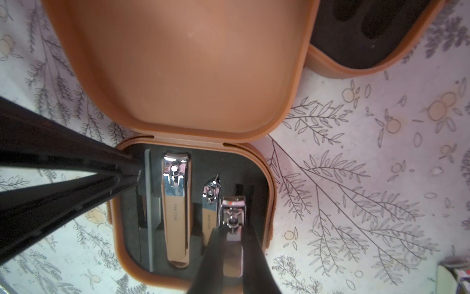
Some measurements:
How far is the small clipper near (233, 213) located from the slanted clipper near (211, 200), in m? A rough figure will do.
Somewhere around 0.02 m.
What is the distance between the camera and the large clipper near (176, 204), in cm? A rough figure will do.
Roughly 11 cm from the viewpoint.
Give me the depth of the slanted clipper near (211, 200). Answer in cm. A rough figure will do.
Somewhere near 11 cm.
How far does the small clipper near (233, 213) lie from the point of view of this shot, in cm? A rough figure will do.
Roughly 10 cm.
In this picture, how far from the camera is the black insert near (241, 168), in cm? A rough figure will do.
That's 10 cm.
